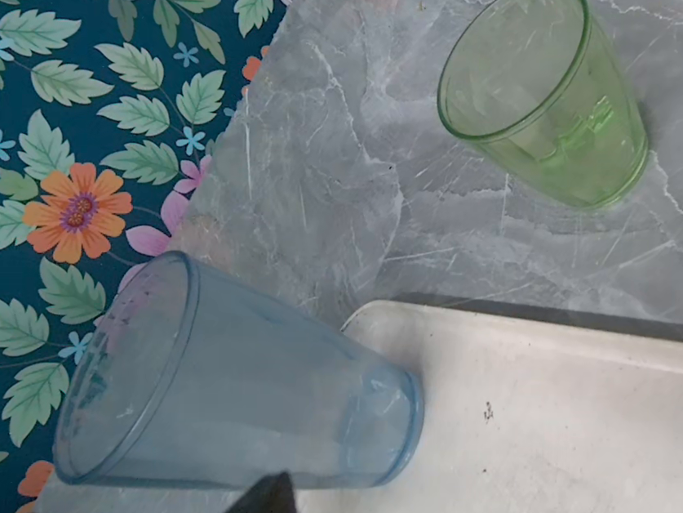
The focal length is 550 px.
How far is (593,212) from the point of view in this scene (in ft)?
0.885

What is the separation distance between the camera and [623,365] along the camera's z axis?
0.740 feet

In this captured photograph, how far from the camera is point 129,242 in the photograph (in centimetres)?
78.1

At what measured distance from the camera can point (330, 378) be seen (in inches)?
10.88

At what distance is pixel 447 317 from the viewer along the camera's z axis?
31.6cm

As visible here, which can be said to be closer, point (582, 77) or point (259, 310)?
point (582, 77)

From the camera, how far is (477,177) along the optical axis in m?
0.353

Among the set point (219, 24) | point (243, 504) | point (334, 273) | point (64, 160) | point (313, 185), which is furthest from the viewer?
point (219, 24)

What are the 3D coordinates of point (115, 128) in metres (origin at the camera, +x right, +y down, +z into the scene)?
(-0.251, -0.148, 0.762)

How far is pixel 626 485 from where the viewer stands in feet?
0.688

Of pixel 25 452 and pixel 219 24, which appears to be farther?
pixel 219 24

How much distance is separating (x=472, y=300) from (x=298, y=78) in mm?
408

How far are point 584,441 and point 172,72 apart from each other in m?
0.702

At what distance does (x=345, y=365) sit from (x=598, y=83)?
0.564 ft

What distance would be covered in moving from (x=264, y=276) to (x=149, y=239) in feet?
1.047

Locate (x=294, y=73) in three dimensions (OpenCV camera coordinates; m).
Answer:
(-0.049, -0.197, 0.660)

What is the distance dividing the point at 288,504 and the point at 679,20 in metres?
0.303

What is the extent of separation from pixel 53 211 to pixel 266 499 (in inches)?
27.92

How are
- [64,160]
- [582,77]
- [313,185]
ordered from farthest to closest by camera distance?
1. [64,160]
2. [313,185]
3. [582,77]

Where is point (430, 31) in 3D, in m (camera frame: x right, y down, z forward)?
(0.077, -0.187, 0.475)

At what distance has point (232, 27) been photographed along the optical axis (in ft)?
2.683

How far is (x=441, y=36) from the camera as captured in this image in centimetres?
45.8

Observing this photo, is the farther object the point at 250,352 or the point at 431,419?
the point at 431,419
